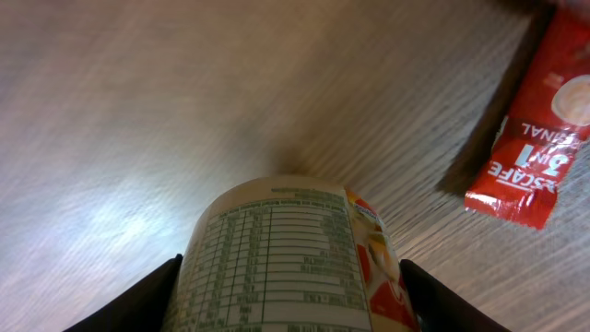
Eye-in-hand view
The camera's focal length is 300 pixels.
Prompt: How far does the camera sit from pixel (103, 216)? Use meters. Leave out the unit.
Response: 0.148

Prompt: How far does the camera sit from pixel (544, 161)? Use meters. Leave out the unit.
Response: 0.111

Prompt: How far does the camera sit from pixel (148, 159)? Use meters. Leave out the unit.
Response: 0.139

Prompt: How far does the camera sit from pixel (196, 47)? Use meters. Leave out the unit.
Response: 0.123

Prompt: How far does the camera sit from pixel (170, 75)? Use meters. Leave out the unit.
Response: 0.127

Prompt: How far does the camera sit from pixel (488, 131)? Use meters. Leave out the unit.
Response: 0.123

